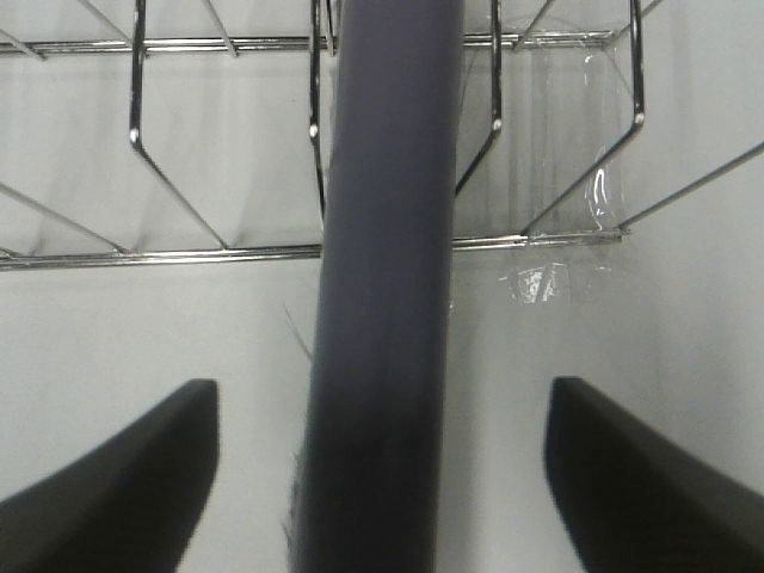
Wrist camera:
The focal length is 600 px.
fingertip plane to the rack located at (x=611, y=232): 11.9 centimeters
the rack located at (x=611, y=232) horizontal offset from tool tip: Right 9.1 centimeters
